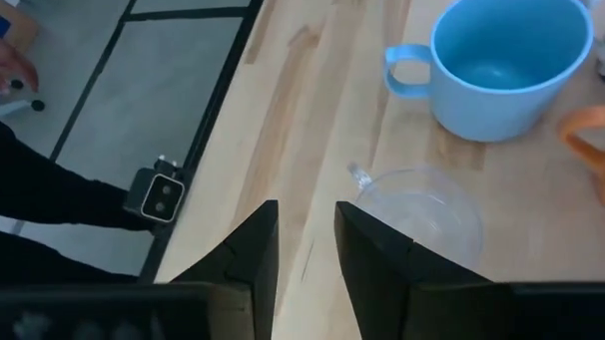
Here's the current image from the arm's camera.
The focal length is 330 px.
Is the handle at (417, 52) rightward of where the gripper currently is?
Yes.
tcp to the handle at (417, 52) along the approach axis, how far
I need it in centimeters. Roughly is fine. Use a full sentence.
The handle at (417, 52) lies ahead of the gripper tips, along the gripper axis, by 15 cm.
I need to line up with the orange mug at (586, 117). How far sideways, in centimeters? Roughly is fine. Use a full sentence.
To line the gripper up with the orange mug at (586, 117), it needs to move 16 cm to the right.
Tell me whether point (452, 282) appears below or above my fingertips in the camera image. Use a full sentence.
In the camera image, point (452, 282) is below the fingertips.
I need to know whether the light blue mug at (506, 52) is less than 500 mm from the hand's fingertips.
Yes.
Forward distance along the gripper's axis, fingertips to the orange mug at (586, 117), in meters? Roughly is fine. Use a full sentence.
Projected onto the approach axis, the distance from the fingertips to the orange mug at (586, 117) comes to 0.08 m.
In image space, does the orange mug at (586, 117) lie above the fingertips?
Yes.
